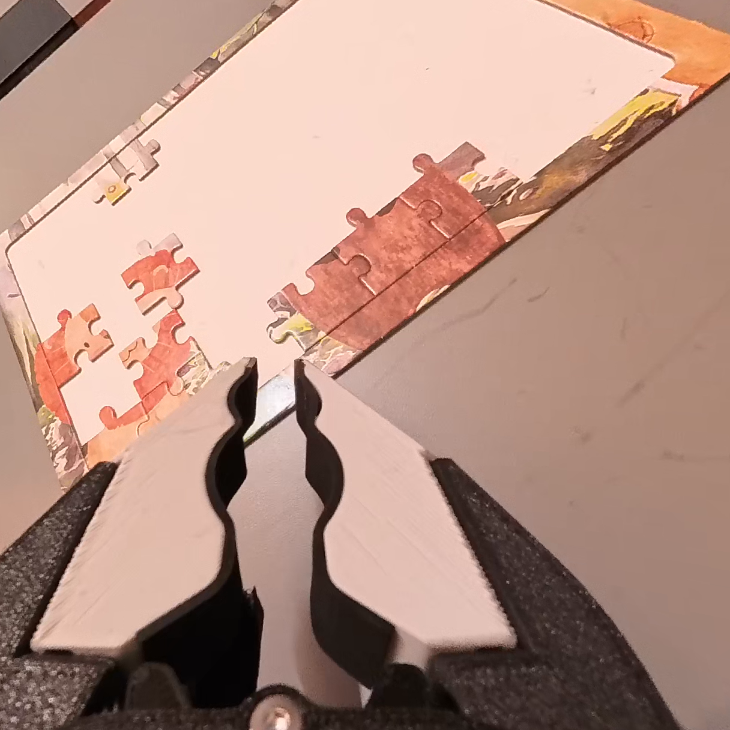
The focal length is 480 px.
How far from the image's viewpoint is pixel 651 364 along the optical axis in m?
0.162

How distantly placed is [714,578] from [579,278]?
9.5 centimetres

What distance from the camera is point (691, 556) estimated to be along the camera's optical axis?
138mm

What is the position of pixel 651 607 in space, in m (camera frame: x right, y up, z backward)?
(0.071, -0.064, -0.134)

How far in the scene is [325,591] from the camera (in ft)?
0.233

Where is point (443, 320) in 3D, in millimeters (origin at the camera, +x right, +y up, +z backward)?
(24, 14, -183)

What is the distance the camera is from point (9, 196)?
11.14 inches

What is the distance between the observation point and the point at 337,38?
0.264 metres

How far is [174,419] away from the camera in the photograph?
3.93 inches

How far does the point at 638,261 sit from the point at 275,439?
133 millimetres

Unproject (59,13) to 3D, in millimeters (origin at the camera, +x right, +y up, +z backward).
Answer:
(-239, 266, -363)

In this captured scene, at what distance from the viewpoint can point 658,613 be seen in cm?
13.3

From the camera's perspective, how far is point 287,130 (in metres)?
0.245

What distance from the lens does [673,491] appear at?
0.145 m

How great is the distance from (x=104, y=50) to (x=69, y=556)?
1.241 feet
